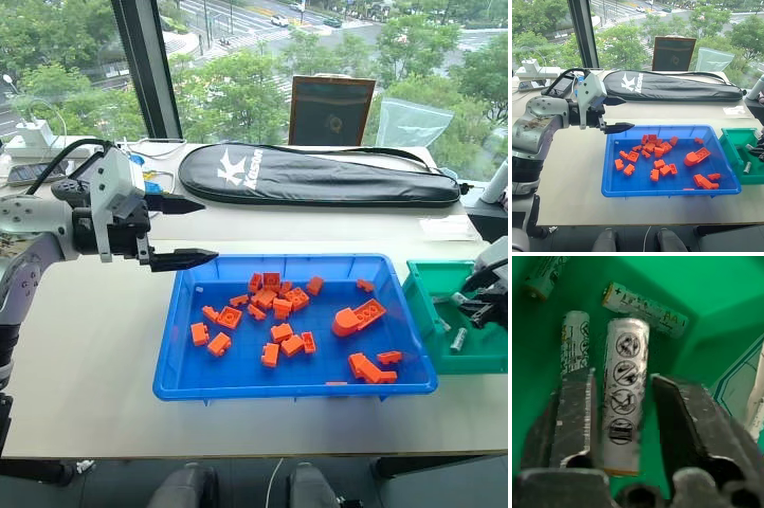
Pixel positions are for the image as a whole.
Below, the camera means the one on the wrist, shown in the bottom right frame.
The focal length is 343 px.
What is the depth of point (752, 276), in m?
0.15
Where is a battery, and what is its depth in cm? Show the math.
Position in the image: (624, 393)
Endpoints: (617, 475), (629, 317)
Apparent size = √((629 − 617)² + (475 − 317)²) = 158 px
Actual size ≈ 5.6 cm
Depth = focal length × actual size ÷ apparent size = 343 × 5.6 ÷ 158 = 12.2 cm
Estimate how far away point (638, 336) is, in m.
0.12
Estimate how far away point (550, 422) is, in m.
0.07
